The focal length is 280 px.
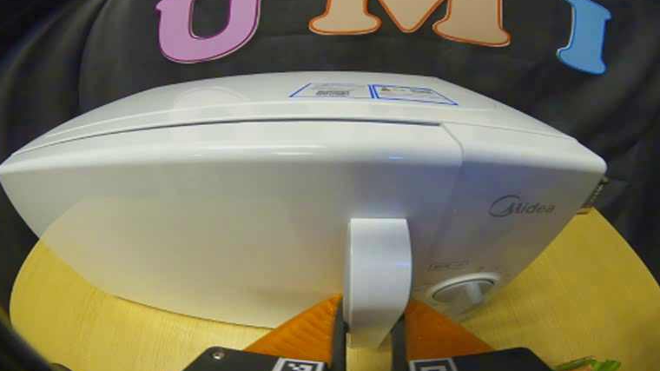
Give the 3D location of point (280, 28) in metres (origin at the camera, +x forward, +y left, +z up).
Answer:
(0.443, 0.105, 0.337)

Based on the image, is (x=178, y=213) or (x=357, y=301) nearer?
(x=357, y=301)

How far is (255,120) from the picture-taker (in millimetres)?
119

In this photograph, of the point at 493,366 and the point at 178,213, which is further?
the point at 178,213

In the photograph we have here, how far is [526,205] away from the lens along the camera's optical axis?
104mm

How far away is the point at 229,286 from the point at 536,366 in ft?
0.575

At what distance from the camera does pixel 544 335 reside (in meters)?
0.205

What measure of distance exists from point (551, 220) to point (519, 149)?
0.189ft

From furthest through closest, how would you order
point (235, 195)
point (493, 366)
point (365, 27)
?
point (365, 27), point (235, 195), point (493, 366)

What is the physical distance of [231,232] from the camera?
126 millimetres

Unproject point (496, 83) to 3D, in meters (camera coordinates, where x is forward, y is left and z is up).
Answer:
(0.456, -0.328, 0.244)

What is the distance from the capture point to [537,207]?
0.105 metres

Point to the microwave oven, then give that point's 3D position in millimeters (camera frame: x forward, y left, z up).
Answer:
(264, 221), at (119, 29, -18)

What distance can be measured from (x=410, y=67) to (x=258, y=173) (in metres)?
0.482

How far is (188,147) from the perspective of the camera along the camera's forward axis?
10.0 cm

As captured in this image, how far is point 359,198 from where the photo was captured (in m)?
0.106

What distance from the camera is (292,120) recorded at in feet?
0.390

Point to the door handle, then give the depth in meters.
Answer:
(377,278), 0.097 meters

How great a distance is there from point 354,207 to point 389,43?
46.8 cm
